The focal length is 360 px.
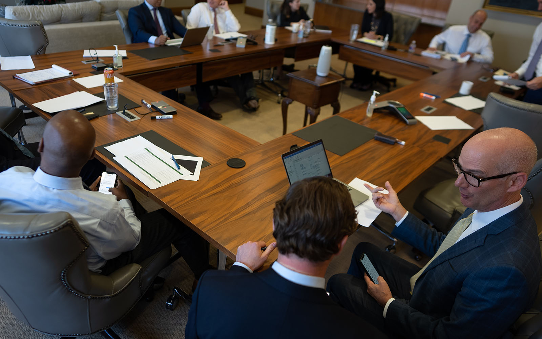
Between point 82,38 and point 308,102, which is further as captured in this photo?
point 82,38

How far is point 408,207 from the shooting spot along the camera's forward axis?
2969mm

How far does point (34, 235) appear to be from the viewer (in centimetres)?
99

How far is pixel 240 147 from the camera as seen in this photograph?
2.06 metres

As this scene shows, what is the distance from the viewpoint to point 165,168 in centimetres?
175

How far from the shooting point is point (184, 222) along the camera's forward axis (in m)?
1.45

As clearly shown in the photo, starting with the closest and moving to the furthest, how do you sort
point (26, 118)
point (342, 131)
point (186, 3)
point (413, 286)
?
point (413, 286) < point (342, 131) < point (26, 118) < point (186, 3)

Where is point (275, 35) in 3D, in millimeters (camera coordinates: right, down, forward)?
(61, -1783, 4727)

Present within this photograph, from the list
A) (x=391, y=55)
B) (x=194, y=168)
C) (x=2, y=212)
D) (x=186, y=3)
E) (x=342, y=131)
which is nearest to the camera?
(x=2, y=212)

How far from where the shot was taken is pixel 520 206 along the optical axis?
1241mm

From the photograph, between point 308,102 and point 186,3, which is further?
point 186,3

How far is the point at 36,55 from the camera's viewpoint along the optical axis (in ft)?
9.75

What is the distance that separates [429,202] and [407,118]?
0.65 m

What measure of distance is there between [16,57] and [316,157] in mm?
2661

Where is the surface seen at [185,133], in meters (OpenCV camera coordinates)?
(-0.51, -0.22, 2.12)

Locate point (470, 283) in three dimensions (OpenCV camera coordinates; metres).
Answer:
(0.63, 0.36, 1.13)

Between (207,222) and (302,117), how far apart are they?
3191 millimetres

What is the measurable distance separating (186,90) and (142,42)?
111 centimetres

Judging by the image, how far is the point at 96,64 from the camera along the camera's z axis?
284 centimetres

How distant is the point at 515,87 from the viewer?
11.8 feet

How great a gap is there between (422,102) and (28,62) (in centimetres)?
321

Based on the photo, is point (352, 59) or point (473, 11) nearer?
point (352, 59)

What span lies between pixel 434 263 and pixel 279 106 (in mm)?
3506
